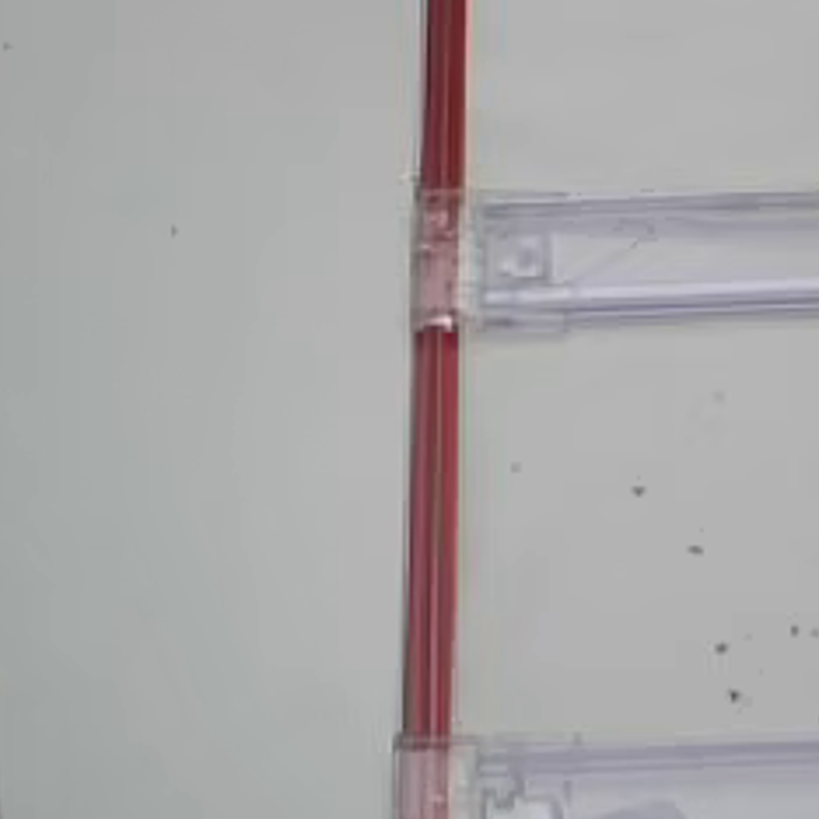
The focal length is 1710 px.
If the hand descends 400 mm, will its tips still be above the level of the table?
Nope.
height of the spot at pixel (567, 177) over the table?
Around 0 mm.
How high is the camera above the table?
Around 329 mm.
